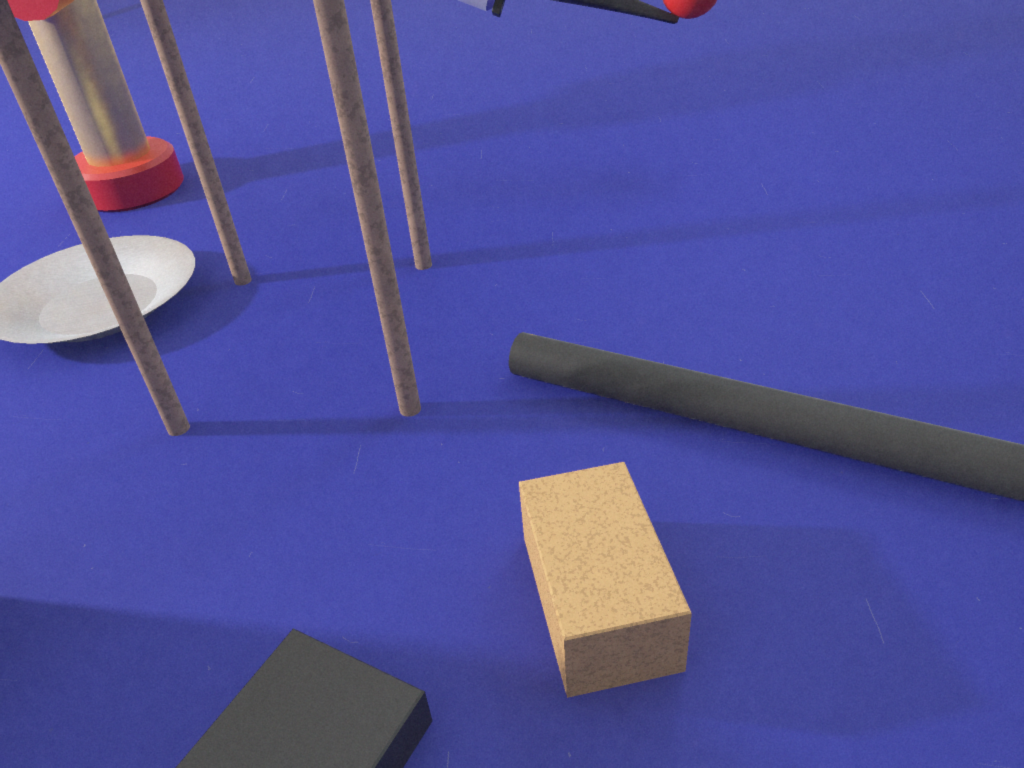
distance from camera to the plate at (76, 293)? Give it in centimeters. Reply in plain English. It's about 57.4 centimeters away.
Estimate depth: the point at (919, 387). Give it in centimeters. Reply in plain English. 43.1 centimeters from the camera.
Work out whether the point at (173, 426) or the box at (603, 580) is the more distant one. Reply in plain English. The point at (173, 426).
